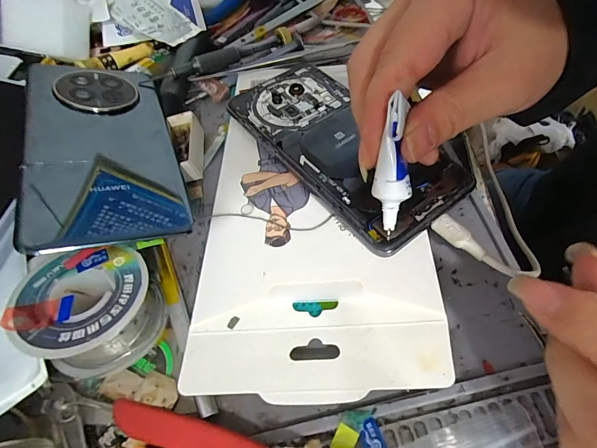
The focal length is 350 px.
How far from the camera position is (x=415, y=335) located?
0.496 feet

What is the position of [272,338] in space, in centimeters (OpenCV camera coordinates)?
(-1.1, 5.3, 16.2)

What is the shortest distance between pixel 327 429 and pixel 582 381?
0.094 meters

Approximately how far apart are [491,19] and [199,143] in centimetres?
18.2

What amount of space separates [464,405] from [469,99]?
130 millimetres

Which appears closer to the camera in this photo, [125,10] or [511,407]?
[511,407]

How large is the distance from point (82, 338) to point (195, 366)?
0.149 feet

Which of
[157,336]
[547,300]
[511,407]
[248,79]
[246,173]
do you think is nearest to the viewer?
[547,300]

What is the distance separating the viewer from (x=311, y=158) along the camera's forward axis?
0.206 meters

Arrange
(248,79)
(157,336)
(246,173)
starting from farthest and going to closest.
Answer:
1. (248,79)
2. (246,173)
3. (157,336)

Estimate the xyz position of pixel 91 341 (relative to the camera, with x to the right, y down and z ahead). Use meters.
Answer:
(-0.081, 0.047, 0.145)

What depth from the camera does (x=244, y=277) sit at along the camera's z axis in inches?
7.11

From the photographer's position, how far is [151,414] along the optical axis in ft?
0.489

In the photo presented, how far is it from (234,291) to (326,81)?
0.533 feet

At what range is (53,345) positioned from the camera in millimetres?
145

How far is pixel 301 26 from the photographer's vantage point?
31.2cm

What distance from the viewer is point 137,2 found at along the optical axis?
0.307 metres

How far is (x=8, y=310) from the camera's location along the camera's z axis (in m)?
0.154

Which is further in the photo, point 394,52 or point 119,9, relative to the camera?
point 119,9

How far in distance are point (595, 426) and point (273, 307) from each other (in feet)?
0.412

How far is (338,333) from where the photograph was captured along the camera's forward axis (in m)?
0.158

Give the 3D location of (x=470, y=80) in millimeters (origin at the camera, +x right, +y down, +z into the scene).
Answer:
(76, -63, 147)
